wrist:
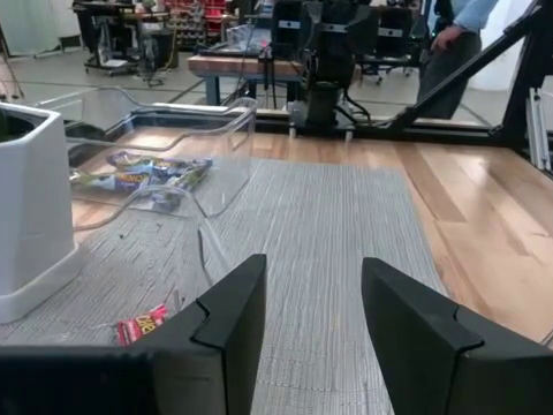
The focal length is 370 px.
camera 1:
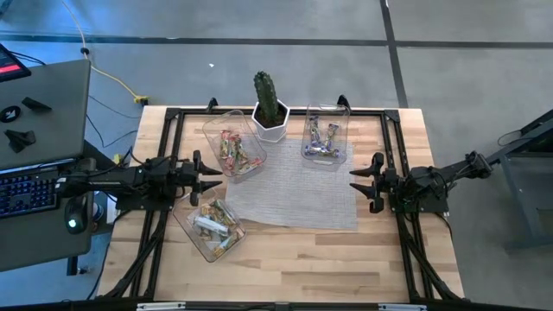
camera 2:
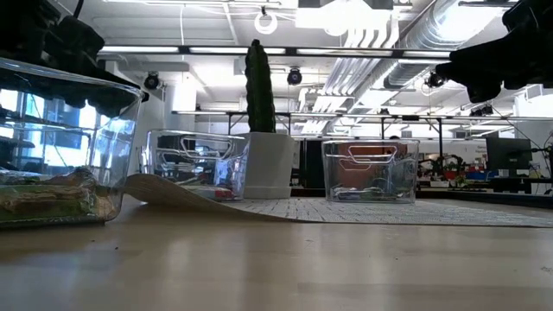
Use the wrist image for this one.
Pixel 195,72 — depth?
Somewhere near 74.0 inches.
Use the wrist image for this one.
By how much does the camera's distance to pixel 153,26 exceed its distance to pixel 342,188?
Pixel 153,26 is farther by 185.8 inches.
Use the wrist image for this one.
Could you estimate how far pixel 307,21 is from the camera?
Roughly 20.2 inches.
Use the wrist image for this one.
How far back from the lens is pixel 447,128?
Roughly 30.0 inches from the viewpoint.
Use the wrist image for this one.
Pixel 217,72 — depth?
Maybe 73.0 inches.
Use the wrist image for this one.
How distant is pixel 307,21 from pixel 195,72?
My estimate is 58.8 inches.
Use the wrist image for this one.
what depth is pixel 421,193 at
Maybe 20.8 inches.
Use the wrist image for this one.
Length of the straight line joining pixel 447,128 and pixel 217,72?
Around 53.8 inches, point to point.
